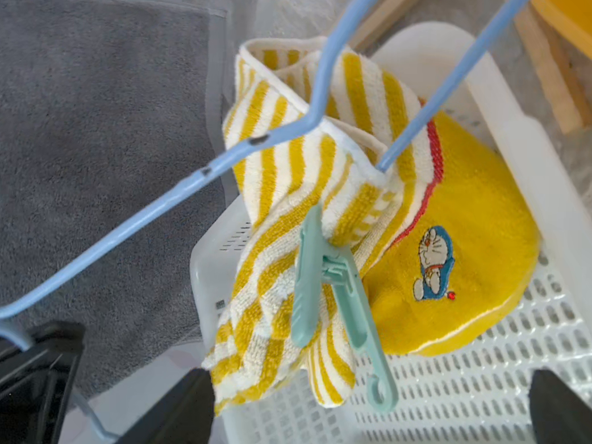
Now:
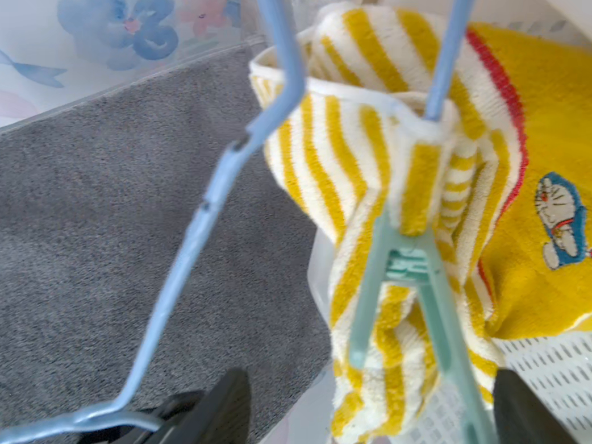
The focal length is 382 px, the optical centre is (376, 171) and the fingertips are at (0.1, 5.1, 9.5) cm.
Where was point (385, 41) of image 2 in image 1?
[367, 88]
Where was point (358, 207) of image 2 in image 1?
[284, 200]
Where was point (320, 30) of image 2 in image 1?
[318, 54]
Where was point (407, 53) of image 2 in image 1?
[380, 104]
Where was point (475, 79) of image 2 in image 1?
[419, 142]
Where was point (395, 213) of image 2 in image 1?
[330, 227]
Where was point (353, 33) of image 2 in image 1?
[346, 71]
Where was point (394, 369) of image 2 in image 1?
[278, 342]
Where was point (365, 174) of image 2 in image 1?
[305, 177]
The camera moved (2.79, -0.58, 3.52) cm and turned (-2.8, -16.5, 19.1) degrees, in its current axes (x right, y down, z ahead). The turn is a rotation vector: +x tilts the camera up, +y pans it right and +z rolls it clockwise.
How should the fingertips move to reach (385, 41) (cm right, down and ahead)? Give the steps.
Match in image 1: (367, 88)
Lens distortion: small
Corrected for the turn = (367, 88) rotated by (2.8, 16.5, -19.1) degrees = (446, 55)
Disparity in x = 446 - 385 = 61 px
Pixels from centre = 446 - 376 = 70 px
Depth = (focal length * move right - pixels from centre * move ahead) / disparity = (382 * 2.79 - 70 * 3.52) / 61 = (1065.78 - 246.4) / 61 = 819.38 / 61 = 13.4 cm
Right of the camera ≈ 0.3 cm
Down from the camera ≈ -4.3 cm
From the fingertips = (right, down, depth) - fingertips = (0.3, -4.3, 13.4) - (0.1, 5.1, 9.5) = (0.2, -9.4, 3.9) cm
If I closed now, would that point be between the fingertips? no
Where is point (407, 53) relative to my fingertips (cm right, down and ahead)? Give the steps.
Match in image 1: (380, 104)
Lens distortion: small
Corrected for the turn = (380, 104) rotated by (2.8, 16.5, -19.1) degrees = (465, 66)
Disparity in x = 465 - 407 = 58 px
Pixels from centre = 465 - 376 = 89 px
Depth = (focal length * move right - pixels from centre * move ahead) / disparity = (382 * 2.79 - 89 * 3.52) / 58 = (1065.78 - 313.28) / 58 = 752.5 / 58 = 13.0 cm
Right of the camera ≈ 1.1 cm
Down from the camera ≈ -3.8 cm
From the fingertips = (right, down, depth) - fingertips = (1.1, -3.8, 13.0) - (0.1, 5.1, 9.5) = (1.0, -8.9, 3.5) cm
If I closed now, would that point be between the fingertips? no
